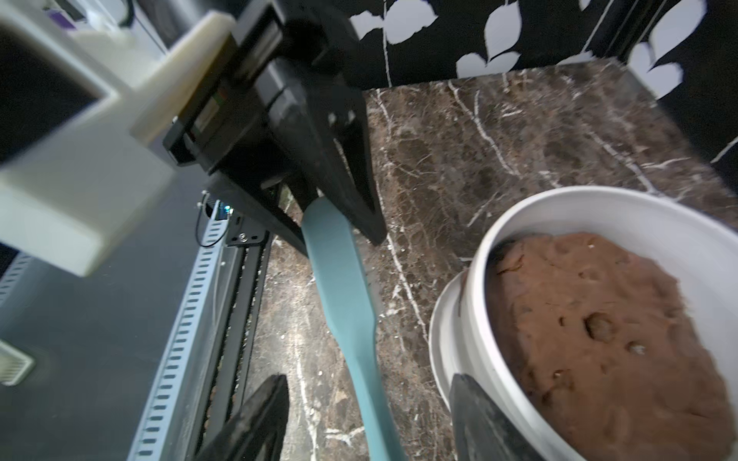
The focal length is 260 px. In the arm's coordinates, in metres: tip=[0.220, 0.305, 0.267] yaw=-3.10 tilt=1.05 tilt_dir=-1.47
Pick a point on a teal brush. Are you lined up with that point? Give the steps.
Teal brush: pixel (326, 228)
Spot straight below the gripper: (373, 391)
Error right in the picture ≈ -0.025 m
Error up in the picture ≈ 0.074 m
Picture right, in the arm's axes = (cos(yaw), sin(yaw)) = (cos(-3.10), sin(-3.10)) = (-0.999, -0.042)
Picture up, in the arm's axes = (-sin(yaw), cos(yaw)) = (0.042, -0.999)
Move = error right × picture right + error up × picture up = -0.025 × (-0.999, -0.042) + 0.074 × (0.042, -0.999) = (0.028, -0.073) m
Goal = tip + move = (0.220, 0.305) + (0.028, -0.073) = (0.248, 0.232) m
Distance to move = √(0.028² + (-0.073)²) = 0.078 m
Lined up (within 0.02 m)? 0.078 ≥ 0.02, so no
